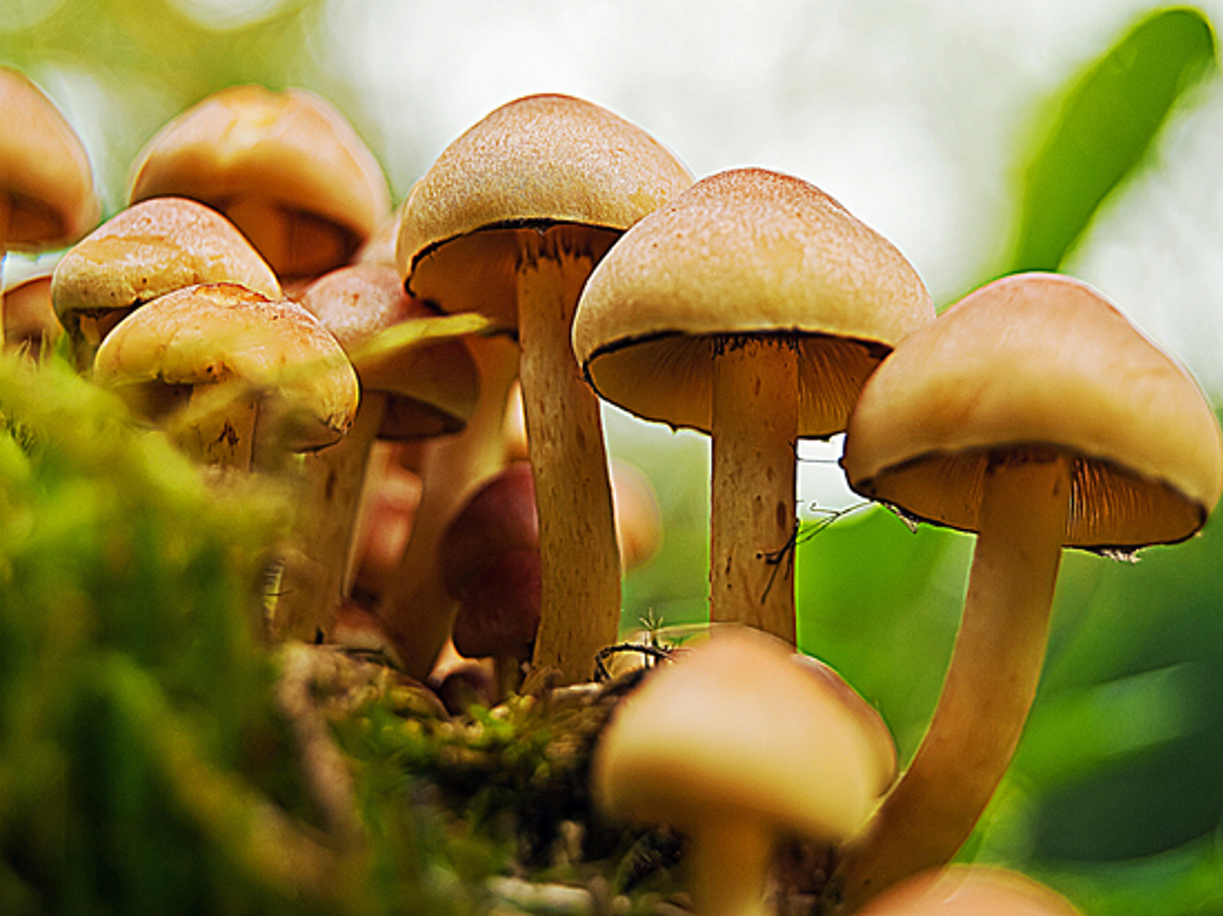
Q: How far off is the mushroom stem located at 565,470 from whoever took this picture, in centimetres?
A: About 16 cm
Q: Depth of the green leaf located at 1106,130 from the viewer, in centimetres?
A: About 20 cm
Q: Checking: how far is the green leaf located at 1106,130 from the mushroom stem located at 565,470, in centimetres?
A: About 10 cm
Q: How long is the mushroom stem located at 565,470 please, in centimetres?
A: About 5 cm
